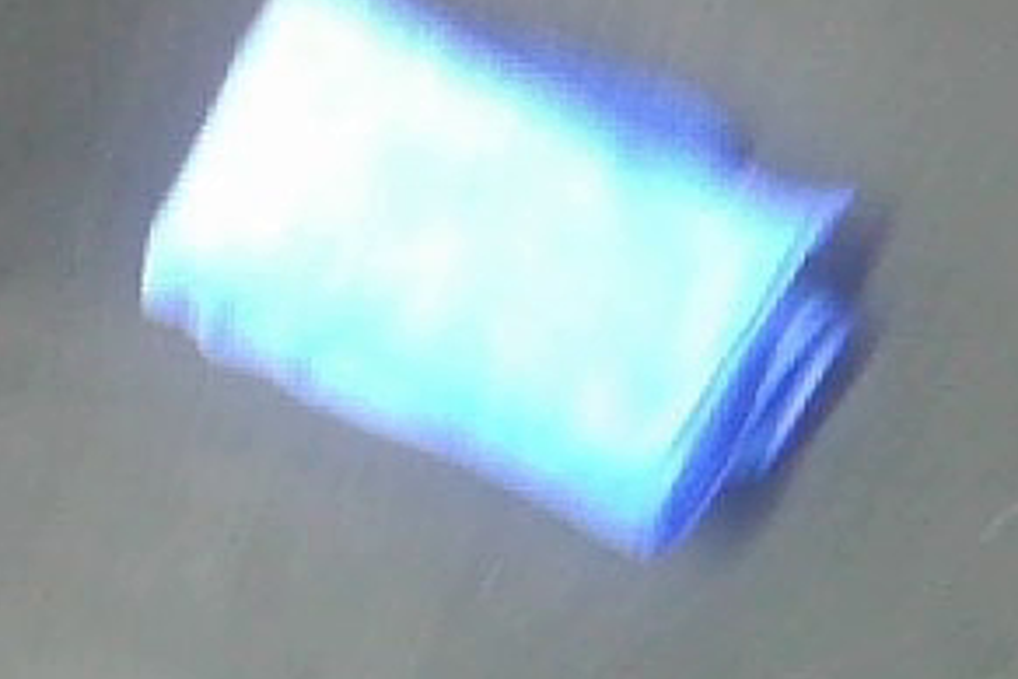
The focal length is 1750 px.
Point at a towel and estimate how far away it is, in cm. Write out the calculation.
Position in the image: (488, 330)
Endpoints: (208, 116), (825, 400)
Size in the image = √((825 - 208)² + (400 - 116)²) = 679 px
Physical size ≈ 20.3 cm
Distance from the camera = focal length × physical size / size in the image = 1750 × 20.3 / 679 = 52.3 cm
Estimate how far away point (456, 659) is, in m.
0.504
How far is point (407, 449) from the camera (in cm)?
52.7
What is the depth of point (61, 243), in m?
0.585
